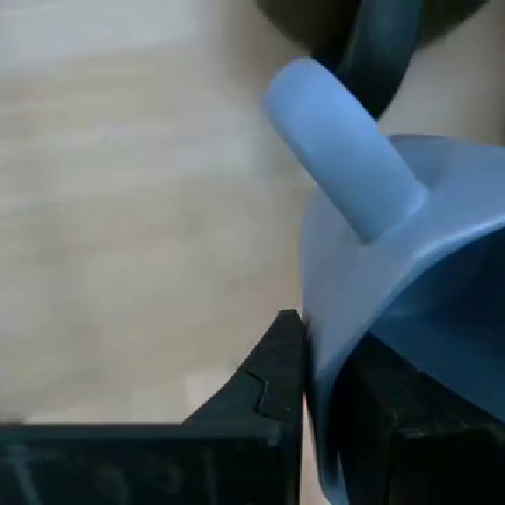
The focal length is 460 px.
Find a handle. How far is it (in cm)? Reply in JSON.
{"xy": [338, 147], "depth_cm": 7.5}
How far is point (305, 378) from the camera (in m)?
0.08
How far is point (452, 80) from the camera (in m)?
0.21
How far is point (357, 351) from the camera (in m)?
0.08
